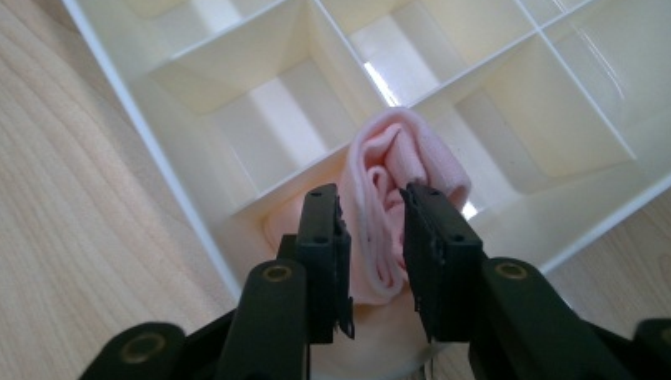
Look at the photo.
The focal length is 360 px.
How far back from the lens is point [603, 320] (centimetres)? Digits only.
16.1
Which is further off, point [640, 220] or the rolled pink cloth located at [397, 180]?
point [640, 220]
Of the two, point [387, 300] and point [383, 14], which one is farther back?
point [383, 14]
Is it the case that point [536, 284] lies farther from the camera than point [621, 279]? (Y/N)
N
Depth of point [265, 127] from the viewer (centimetres)? Digits only.
16.9
Using depth, how far is the rolled pink cloth located at [397, 180] from point [603, 320] (centimetres)? Digits only.
13.5
